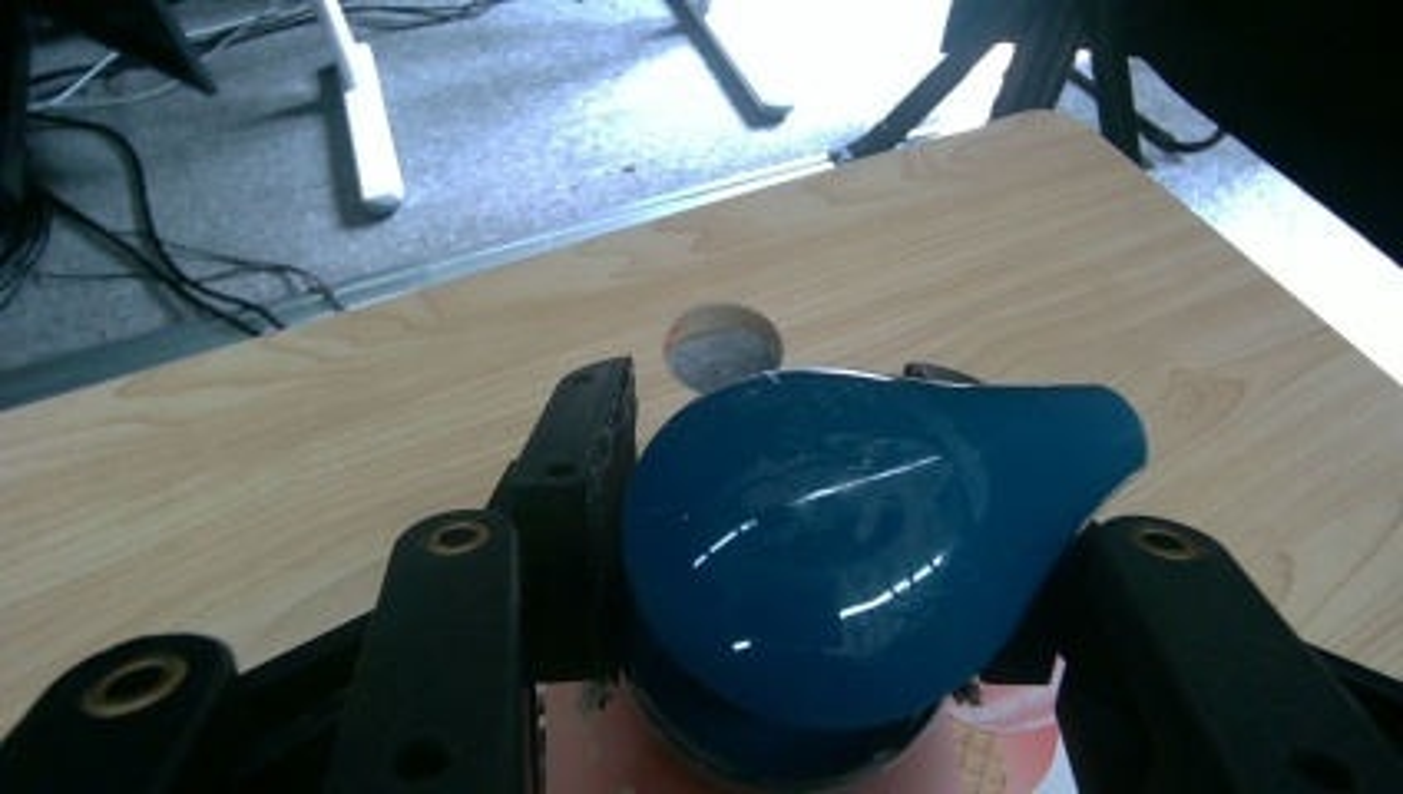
Query: 2.4 cm wide hole, the glossy blue teardrop-shaped lid located at [858, 507] pass or not
(Y/N)
Result: N
